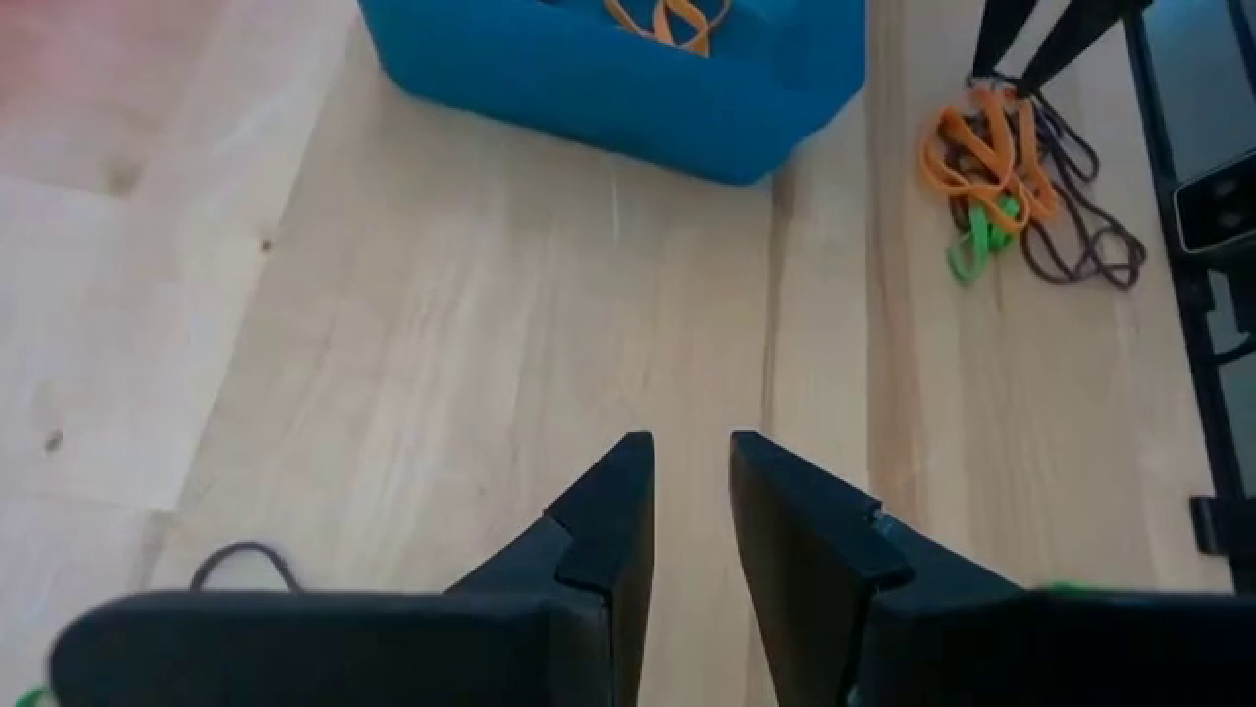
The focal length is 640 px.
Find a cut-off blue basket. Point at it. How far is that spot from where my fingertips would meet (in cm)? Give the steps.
Where the fingertips would meet: pixel (692, 471), depth ≈ 11.0 cm
Cut-off blue basket: pixel (534, 61), depth ≈ 22.3 cm
Forward = object depth - fingertip depth = 22.3 - 11.0 = 11.3 cm
Right of the fingertips ≈ -4.5 cm
Down from the fingertips ≈ -12.4 cm
Straight-line distance = sqrt(forward^2 + right^2 + down^2) = sqrt(11.3^2 + (-4.5)^2 + (-12.4)^2) = 17.4 cm
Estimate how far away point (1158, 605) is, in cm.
3.5
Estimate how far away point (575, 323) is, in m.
0.241
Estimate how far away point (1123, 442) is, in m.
0.290
